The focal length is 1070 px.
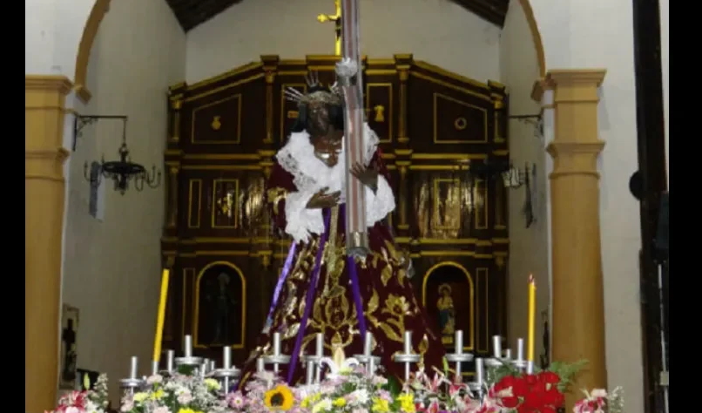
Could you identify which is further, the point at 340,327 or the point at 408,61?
the point at 408,61

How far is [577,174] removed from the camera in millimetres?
7557

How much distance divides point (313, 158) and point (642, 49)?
3.59 meters

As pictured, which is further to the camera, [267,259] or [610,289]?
[267,259]

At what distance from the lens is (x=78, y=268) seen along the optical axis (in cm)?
934

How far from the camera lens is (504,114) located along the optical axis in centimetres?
1293

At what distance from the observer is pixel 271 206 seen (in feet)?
21.8

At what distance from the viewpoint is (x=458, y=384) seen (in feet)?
11.7

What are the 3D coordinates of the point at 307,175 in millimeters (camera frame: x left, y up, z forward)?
(260, 183, 6354)

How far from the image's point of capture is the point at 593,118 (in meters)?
7.64

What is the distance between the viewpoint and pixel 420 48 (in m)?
13.8

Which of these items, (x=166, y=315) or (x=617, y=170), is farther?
(x=166, y=315)

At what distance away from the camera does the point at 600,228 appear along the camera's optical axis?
297 inches

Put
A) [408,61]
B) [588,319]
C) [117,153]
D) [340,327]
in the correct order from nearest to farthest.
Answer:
[340,327] < [588,319] < [117,153] < [408,61]

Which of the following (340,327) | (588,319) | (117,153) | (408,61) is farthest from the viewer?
(408,61)

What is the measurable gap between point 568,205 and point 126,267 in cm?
547

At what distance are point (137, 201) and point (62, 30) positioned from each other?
4.30 meters

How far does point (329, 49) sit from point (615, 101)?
21.7 ft

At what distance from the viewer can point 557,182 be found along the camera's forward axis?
7.63m

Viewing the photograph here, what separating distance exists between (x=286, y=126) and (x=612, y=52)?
5938 mm

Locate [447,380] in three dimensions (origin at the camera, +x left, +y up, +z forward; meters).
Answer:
(-0.32, -0.58, 3.59)

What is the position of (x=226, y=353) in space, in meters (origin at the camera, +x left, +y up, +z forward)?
(0.47, -0.55, 4.04)

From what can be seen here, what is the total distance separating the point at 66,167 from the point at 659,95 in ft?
18.7
